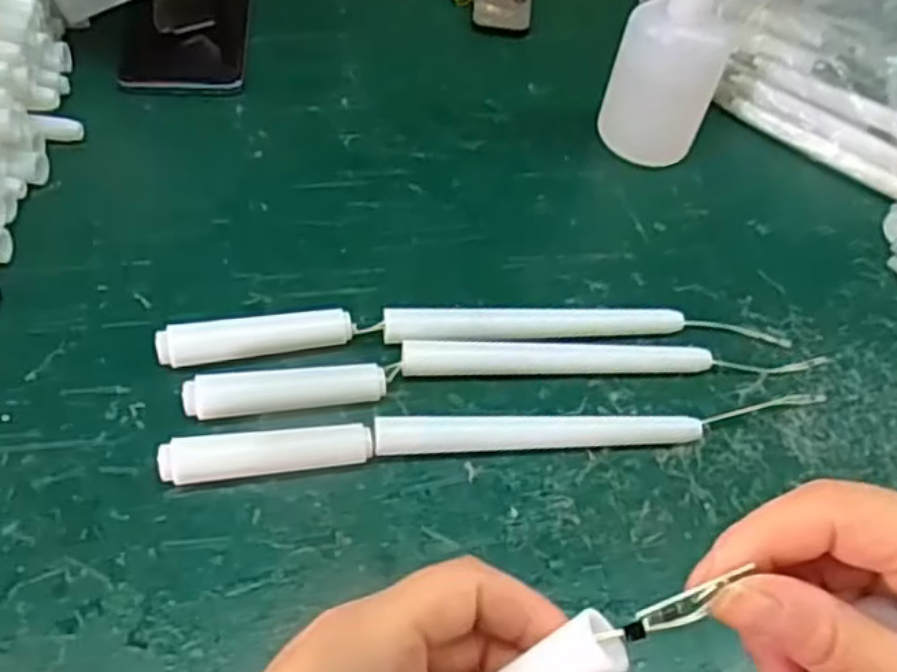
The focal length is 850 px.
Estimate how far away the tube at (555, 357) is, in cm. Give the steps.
Opposite edges: (400, 357), (714, 359)
True size: about 15.3 cm
Size in pixels = sqrt((714 - 400)^2 + (359 - 357)^2) = 314 px
Distance from the camera = focal length * true size / size in pixels = 850 * 15.3 / 314 = 41.4 cm
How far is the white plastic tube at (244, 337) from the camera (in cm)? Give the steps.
Opposite edges: (155, 348), (356, 327)
True size: about 9.5 cm
Size in pixels = sqrt((356 - 155)^2 + (348 - 327)^2) = 202 px
Distance from the camera = focal length * true size / size in pixels = 850 * 9.5 / 202 = 40.0 cm
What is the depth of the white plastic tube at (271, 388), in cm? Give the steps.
Opposite edges: (181, 399), (387, 379)
True size: about 9.4 cm
Size in pixels = sqrt((387 - 181)^2 + (399 - 379)^2) = 207 px
Distance from the camera = focal length * true size / size in pixels = 850 * 9.4 / 207 = 38.6 cm
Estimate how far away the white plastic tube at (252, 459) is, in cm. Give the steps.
Opposite edges: (158, 464), (373, 442)
True size: about 9.4 cm
Size in pixels = sqrt((373 - 158)^2 + (464 - 442)^2) = 216 px
Distance from the camera = focal length * true size / size in pixels = 850 * 9.4 / 216 = 37.0 cm
